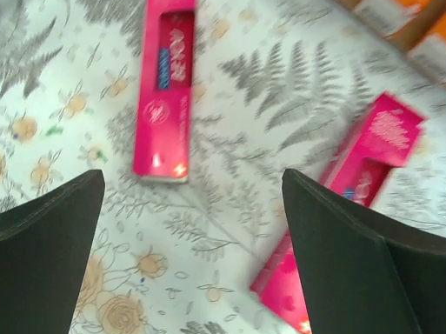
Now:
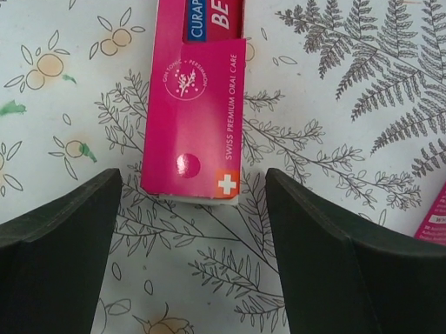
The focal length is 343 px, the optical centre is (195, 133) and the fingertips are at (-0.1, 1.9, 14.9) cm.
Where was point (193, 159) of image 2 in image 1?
[161, 156]
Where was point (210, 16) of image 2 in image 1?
[171, 74]
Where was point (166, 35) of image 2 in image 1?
[145, 87]
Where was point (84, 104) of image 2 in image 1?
[98, 127]
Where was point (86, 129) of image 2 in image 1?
[100, 142]
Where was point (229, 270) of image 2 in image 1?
[189, 225]
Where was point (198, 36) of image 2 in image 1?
[164, 86]
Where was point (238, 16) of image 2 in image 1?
[190, 72]
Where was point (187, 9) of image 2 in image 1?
[157, 70]
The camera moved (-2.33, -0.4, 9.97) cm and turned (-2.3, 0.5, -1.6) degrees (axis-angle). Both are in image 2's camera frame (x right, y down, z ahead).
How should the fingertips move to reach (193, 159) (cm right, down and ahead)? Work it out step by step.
Match in image 1: (161, 156)
Lens distortion: small
Corrected for the turn = (161, 156) rotated by (2.3, -0.5, 1.6) degrees = (158, 141)
Disparity in x = 158 - 193 = -35 px
Pixels from centre = 158 - 195 = -37 px
Depth = (focal length × move right - pixels from centre × move ahead) / disparity = (343 × (-2.33) - (-37) × 9.97) / (-35) = (-799.19 - (-368.89)) / (-35) = -430.3 / (-35) = 12.3 cm
Right of the camera = (x - centre x) × depth / focal length = (193 - 195) × 12.3 / 343 = -0.1 cm
Down from the camera = (y - centre y) × depth / focal length = (159 - 133) × 12.3 / 343 = 0.9 cm
Offset = (right, down, depth) - fingertips = (-0.1, 0.9, 12.3) - (-0.1, 1.9, 14.9) = (0.0, -1.0, -2.6) cm
If I closed now, would that point be between the fingertips? no
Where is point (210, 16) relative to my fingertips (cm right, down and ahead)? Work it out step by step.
Match in image 1: (171, 74)
Lens distortion: small
Corrected for the turn = (171, 74) rotated by (2.3, -0.5, 1.6) degrees = (170, 59)
Disparity in y = 59 - 16 = 43 px
Pixels from centre = 59 - 133 = -74 px
Depth = (focal length × move down - pixels from centre × move ahead) / disparity = (343 × (-0.4) - (-74) × 9.97) / 43 = (-137.2 - (-737.78)) / 43 = 600.58 / 43 = 14.0 cm
Right of the camera = (x - centre x) × depth / focal length = (210 - 195) × 14.0 / 343 = 0.6 cm
Down from the camera = (y - centre y) × depth / focal length = (16 - 133) × 14.0 / 343 = -4.8 cm
Offset = (right, down, depth) - fingertips = (0.6, -4.8, 14.0) - (-0.1, 1.9, 14.9) = (0.7, -6.7, -0.9) cm
If I closed now, would that point be between the fingertips? no
